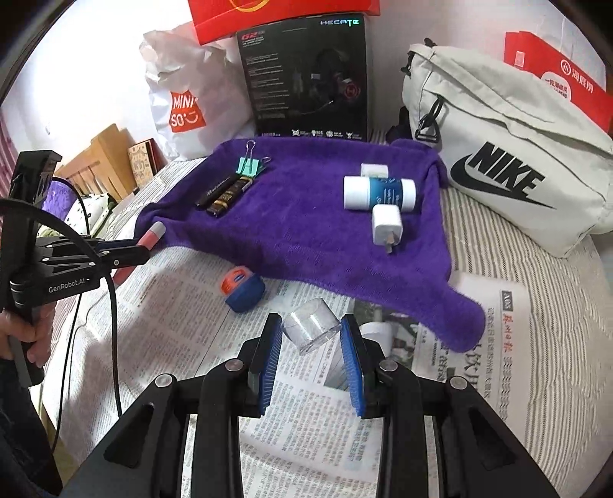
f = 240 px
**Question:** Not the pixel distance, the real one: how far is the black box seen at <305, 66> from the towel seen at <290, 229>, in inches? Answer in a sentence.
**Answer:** Going straight from the black box seen at <305, 66> to the towel seen at <290, 229> covers 10.7 in.

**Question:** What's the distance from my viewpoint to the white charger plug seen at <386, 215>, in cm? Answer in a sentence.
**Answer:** Measured from the camera, the white charger plug seen at <386, 215> is 20.6 cm away.

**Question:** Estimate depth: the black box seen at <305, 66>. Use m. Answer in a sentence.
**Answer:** The black box seen at <305, 66> appears at a camera distance of 0.276 m.

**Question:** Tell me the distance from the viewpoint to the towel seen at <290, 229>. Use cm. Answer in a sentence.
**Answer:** Relative to the camera, the towel seen at <290, 229> sits at a depth of 24.5 cm.

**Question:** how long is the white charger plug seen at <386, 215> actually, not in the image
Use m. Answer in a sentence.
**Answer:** Measured along its longest side, the white charger plug seen at <386, 215> is about 0.046 m.

